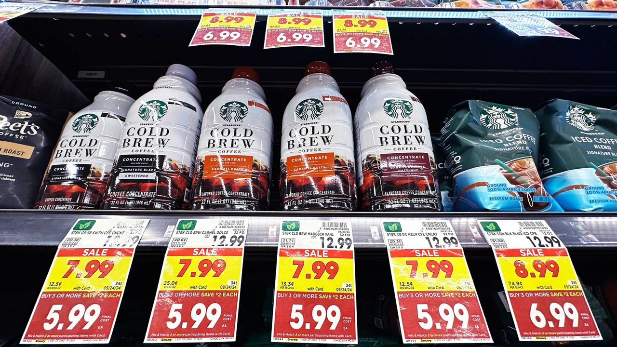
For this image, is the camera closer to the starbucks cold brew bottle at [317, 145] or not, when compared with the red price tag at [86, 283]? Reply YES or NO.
NO

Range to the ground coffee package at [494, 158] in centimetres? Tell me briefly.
Depth: 59.7 cm.

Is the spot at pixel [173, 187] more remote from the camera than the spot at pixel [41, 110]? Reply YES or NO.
NO

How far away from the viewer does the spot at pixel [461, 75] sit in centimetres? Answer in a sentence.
It's 83.0 cm away.

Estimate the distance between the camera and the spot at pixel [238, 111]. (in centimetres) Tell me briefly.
Looks like 62.3 cm.

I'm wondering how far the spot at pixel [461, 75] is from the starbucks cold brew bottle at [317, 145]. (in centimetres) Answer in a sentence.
The distance is about 43.6 cm.

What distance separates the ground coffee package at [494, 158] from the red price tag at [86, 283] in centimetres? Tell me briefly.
roughly 57.9 cm

